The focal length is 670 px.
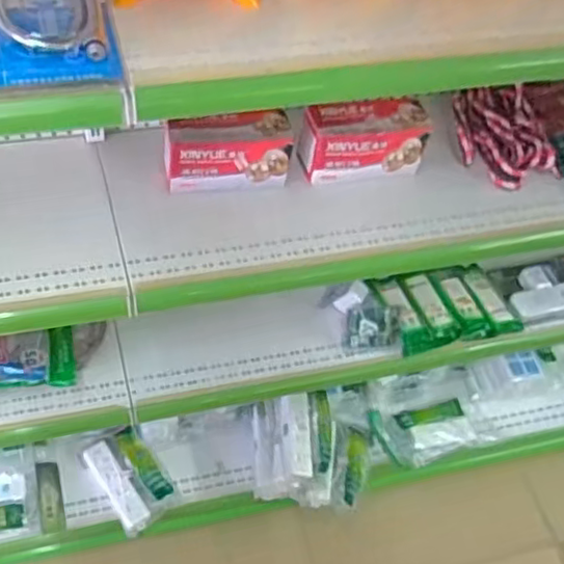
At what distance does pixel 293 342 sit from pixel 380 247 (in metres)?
0.402

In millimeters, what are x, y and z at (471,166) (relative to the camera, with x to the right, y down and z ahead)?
(323, -200, 1232)

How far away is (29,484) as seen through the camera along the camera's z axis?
4.882 ft

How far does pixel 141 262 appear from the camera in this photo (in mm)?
963

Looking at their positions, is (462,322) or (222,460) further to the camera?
(222,460)

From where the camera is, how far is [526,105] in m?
1.334

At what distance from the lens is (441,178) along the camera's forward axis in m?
1.205

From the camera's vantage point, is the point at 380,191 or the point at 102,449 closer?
the point at 380,191

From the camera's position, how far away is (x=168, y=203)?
107.6 cm

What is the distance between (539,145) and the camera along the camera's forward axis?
1219 mm

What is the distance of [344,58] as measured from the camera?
76.4cm

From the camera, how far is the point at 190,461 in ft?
5.319

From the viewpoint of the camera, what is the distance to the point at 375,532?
1840 millimetres

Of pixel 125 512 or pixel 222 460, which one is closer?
pixel 125 512

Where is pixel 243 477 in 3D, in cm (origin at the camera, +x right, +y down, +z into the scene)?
(-9.7, 48.1, 163.8)

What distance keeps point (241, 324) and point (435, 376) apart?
28.60 inches

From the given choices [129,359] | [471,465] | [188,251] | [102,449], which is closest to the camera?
[188,251]

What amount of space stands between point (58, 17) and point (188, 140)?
310 mm

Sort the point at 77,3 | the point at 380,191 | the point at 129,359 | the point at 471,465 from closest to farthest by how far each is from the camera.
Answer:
the point at 77,3
the point at 380,191
the point at 129,359
the point at 471,465

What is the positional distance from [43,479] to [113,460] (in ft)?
0.561

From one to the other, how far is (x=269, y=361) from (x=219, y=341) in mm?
112

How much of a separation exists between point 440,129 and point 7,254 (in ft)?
2.560

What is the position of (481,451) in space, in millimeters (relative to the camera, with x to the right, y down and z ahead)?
(541, 470, 1935)
